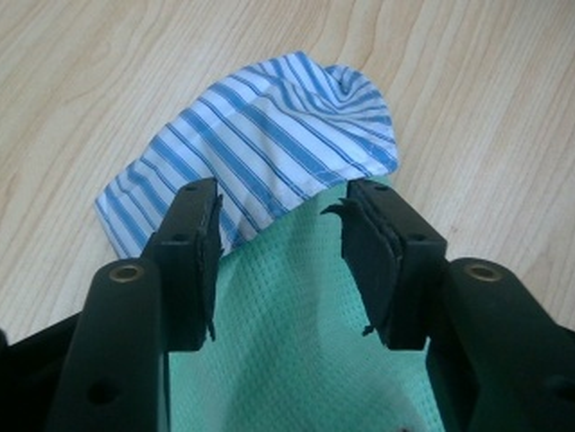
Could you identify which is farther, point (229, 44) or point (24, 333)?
point (229, 44)

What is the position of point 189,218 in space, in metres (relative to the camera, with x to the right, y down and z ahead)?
(-0.023, 0.001, 0.088)

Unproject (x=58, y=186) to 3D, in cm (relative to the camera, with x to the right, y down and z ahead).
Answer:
(-11.1, -1.4, 18.0)

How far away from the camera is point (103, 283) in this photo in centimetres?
6.9

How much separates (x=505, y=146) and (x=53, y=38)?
0.237 m

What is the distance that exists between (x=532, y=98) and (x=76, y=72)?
228mm

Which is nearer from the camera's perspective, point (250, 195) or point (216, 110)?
point (250, 195)

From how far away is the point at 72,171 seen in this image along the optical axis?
0.182 m

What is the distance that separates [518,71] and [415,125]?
0.059m

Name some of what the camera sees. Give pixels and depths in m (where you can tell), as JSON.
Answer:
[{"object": "green cloth", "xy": [297, 351]}, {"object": "table", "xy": [9, 108], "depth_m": 0.191}, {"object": "striped cloth", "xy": [270, 153], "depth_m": 0.139}]

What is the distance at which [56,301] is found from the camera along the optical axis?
16.6cm

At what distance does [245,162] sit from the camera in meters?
0.143

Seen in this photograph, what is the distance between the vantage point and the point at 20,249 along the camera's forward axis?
172 mm

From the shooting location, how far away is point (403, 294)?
0.271 ft

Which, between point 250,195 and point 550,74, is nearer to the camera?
point 250,195

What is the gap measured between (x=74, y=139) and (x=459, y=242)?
187 millimetres

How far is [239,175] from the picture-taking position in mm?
141

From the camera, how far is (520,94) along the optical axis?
0.194 meters
